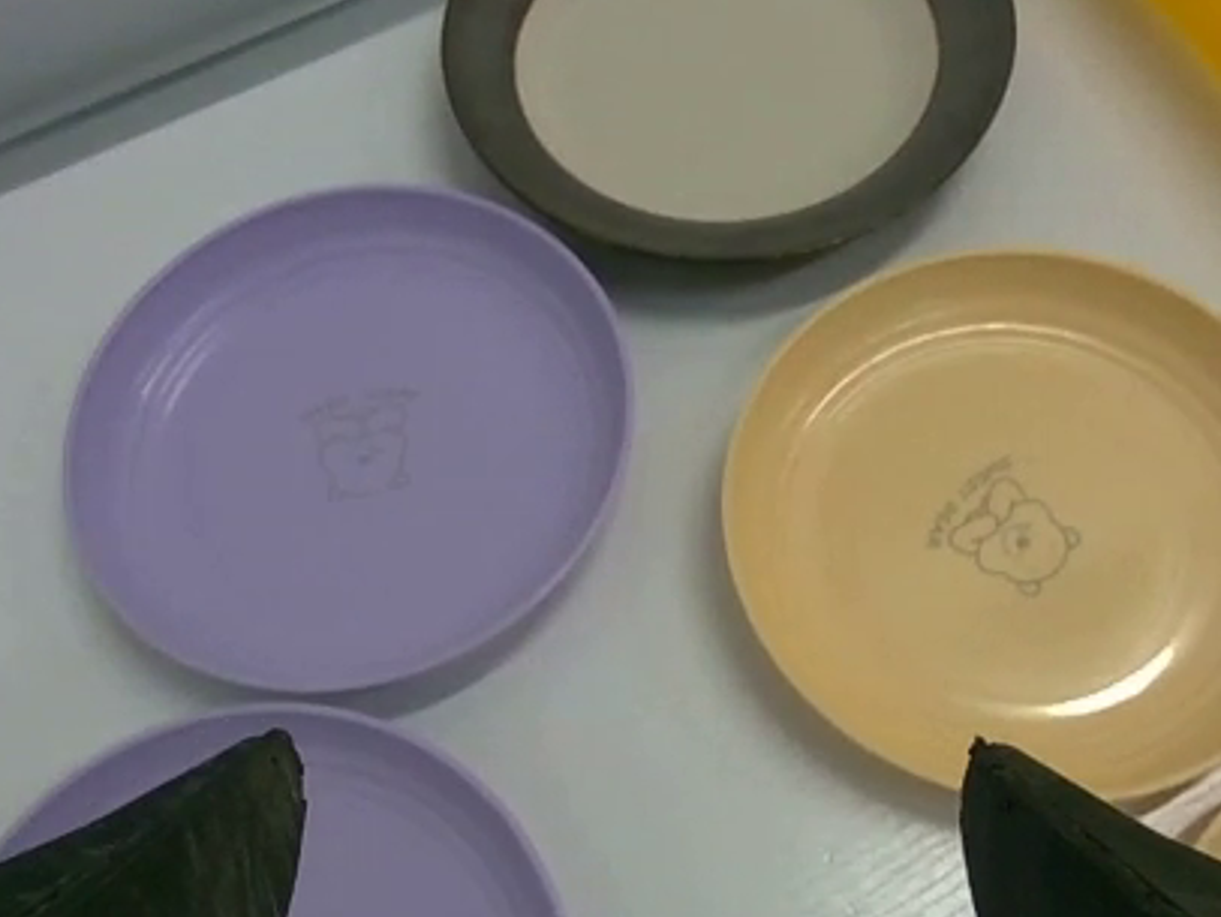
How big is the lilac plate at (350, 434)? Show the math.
Actual size ~ 19.4 cm
Edges: (67, 438), (627, 438)
Size in the image = 627 - 67 = 560 px
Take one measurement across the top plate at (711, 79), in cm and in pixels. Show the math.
Actual size ~ 21.5 cm
Edges: (446, 79), (1005, 79)
Size in the image = 1005 - 446 = 559 px
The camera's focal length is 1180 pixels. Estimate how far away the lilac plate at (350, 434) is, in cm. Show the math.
Distance from the camera = focal length * actual size / size in the image = 1180 * 19.4 / 560 = 40.9 cm
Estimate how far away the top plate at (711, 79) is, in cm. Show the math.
Distance from the camera = focal length * actual size / size in the image = 1180 * 21.5 / 559 = 45.4 cm
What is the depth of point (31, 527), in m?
0.422
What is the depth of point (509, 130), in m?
0.455
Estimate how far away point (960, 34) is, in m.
0.459
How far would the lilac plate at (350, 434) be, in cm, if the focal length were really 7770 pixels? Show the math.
Distance from the camera = focal length * actual size / size in the image = 7770 * 19.4 / 560 = 269.2 cm
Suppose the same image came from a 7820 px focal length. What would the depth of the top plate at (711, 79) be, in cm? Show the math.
Distance from the camera = focal length * actual size / size in the image = 7820 * 21.5 / 559 = 300.8 cm
